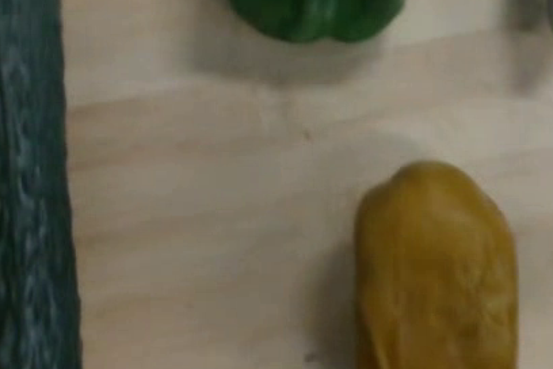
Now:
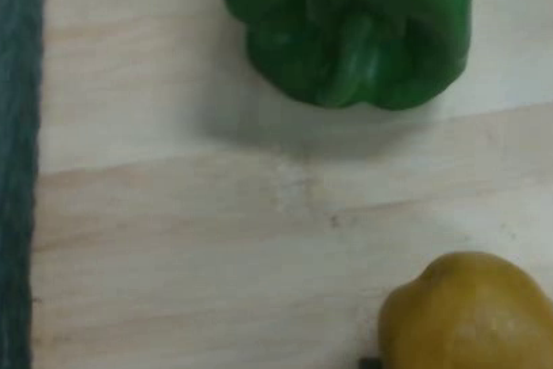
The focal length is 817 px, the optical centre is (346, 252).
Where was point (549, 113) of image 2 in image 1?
[475, 39]
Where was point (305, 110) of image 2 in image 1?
[279, 46]
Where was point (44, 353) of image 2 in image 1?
[83, 249]
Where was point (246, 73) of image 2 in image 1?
[228, 18]
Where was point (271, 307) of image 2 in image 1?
[261, 205]
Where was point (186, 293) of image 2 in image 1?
[193, 197]
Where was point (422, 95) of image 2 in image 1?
[372, 29]
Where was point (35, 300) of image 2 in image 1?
[73, 208]
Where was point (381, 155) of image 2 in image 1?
[342, 80]
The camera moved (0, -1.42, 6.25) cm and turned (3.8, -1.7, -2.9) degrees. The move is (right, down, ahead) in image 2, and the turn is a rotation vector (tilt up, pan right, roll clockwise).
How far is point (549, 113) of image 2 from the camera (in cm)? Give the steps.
In image 1: (475, 39)
Lens distortion: small
Corrected for the turn = (475, 39) rotated by (-3.8, 1.7, 2.9) degrees = (507, 102)
Shift in x = 507 − 549 = -42 px
Pixels from centre = 507 − 346 = 161 px
Depth = (focal length × move right − pixels from centre × move ahead) / shift = (817 × 0 − 161 × 6.25) / (-42) = (0 − 1006.25) / (-42) = -1006.25 / (-42) = 24.0 cm
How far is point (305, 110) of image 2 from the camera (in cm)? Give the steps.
In image 1: (279, 46)
Lens distortion: small
Corrected for the turn = (279, 46) rotated by (-3.8, 1.7, 2.9) degrees = (313, 101)
Shift in y = 101 − 110 = -9 px, too small to triangulate
Depth by eye ≈ 24.2 cm
